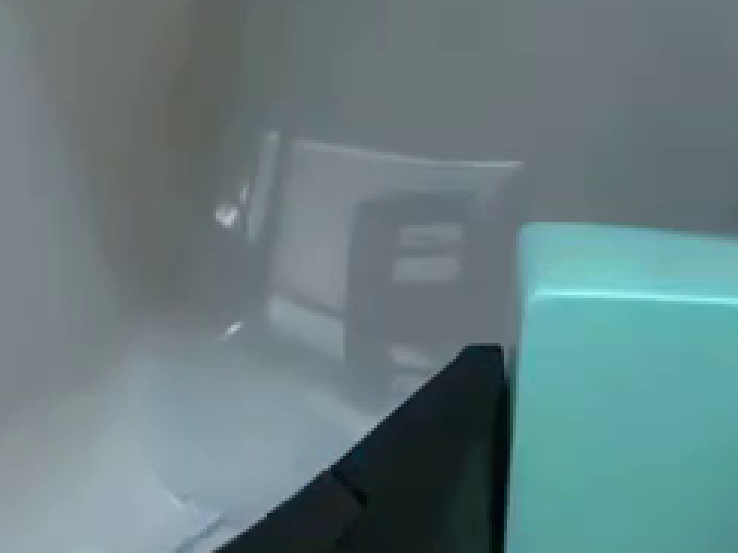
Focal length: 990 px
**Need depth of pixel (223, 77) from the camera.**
Approximately 0.156 meters.

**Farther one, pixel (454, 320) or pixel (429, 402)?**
Pixel (454, 320) is further away.

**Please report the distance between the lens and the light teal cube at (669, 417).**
0.084 meters, roughly.

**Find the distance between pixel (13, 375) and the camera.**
Its depth is about 0.143 meters.

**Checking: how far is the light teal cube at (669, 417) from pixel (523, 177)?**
Estimated: 0.066 meters.

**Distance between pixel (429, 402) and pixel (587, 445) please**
That's roughly 0.014 meters.

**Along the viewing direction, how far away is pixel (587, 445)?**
It's about 0.085 meters away.

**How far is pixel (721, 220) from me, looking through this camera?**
The camera is 0.135 meters from pixel (721, 220).

